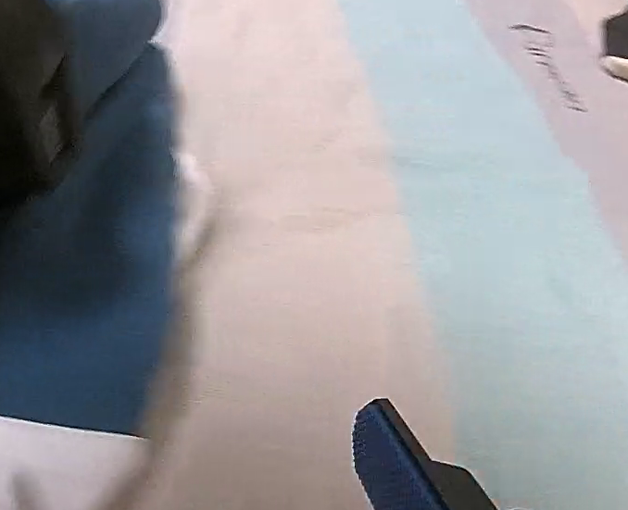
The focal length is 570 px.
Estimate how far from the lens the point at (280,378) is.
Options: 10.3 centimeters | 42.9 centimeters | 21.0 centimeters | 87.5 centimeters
21.0 centimeters
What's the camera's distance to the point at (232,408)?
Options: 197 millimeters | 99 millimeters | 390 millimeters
197 millimeters
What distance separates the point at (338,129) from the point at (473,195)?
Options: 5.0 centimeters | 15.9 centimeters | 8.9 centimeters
8.9 centimeters
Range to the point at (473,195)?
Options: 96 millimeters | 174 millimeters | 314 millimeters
314 millimeters
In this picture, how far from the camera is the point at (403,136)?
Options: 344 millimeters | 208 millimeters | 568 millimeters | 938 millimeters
344 millimeters
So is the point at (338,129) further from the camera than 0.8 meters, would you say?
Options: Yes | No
No
